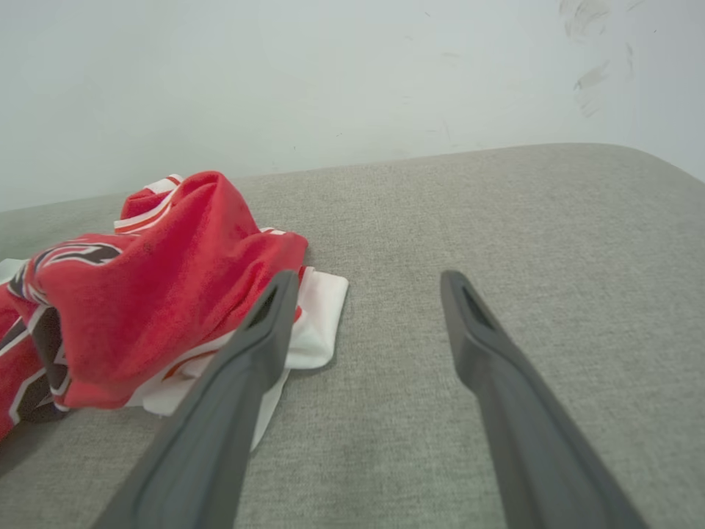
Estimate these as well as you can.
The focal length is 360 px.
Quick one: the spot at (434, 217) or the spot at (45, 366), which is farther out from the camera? It would be the spot at (434, 217).
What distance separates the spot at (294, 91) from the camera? Roughly 49.2 cm.
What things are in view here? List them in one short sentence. A crumpled red, white and black cloth, a grey surface, a pale wall with dark smudges, and two grey gripper fingers are in view.
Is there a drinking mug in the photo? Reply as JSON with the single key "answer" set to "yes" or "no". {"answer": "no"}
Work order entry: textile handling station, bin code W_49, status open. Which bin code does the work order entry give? W_49
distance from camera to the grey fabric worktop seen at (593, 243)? Roughly 22.5 cm.
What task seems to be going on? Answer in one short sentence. The gripper seems to be about to handle or fold a crumpled cloth.
